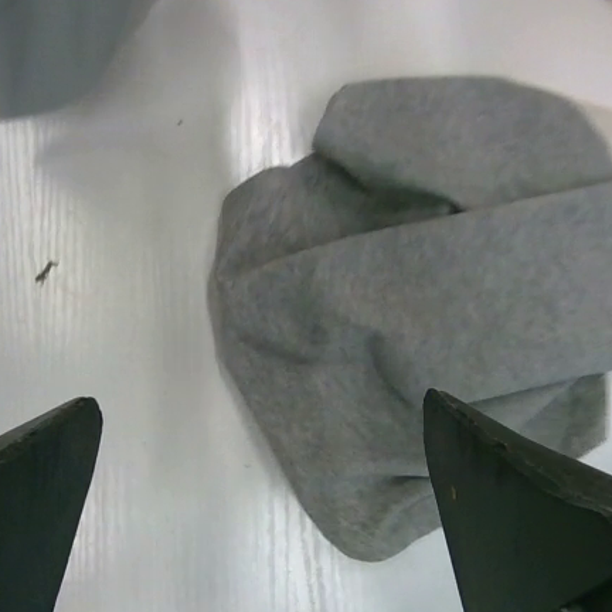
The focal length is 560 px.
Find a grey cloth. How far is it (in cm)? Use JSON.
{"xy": [444, 244], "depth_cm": 26.2}
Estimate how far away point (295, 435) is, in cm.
25.7
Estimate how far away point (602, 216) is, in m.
0.279
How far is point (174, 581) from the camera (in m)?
0.245
